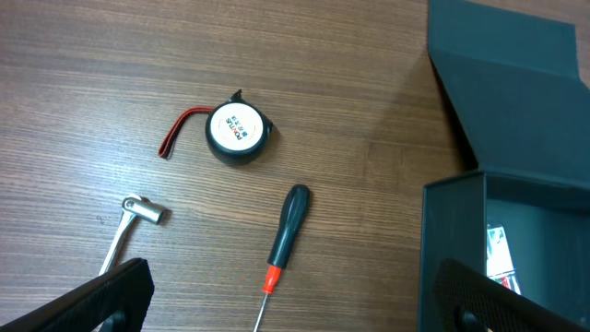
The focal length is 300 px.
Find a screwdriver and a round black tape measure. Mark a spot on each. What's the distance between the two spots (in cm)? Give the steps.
Screwdriver: pixel (296, 206), depth ≈ 26.8 cm
Round black tape measure: pixel (238, 128), depth ≈ 25.6 cm
Offset across the image ≈ 8.4 cm
Depth offset = 26.8 − 25.6 = 1.2 cm
Straight-line distance = √(offset across the image² + depth offset²) = √(8.4² + 1.2²) = 8.5 cm
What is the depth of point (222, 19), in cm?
31.8
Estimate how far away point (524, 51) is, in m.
0.37
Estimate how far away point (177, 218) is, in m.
0.27
